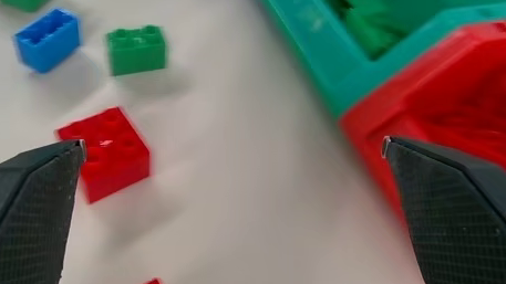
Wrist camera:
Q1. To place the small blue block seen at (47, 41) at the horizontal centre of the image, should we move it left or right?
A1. Right.

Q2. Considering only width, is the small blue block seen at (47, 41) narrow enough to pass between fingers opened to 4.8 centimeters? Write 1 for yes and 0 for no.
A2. 1

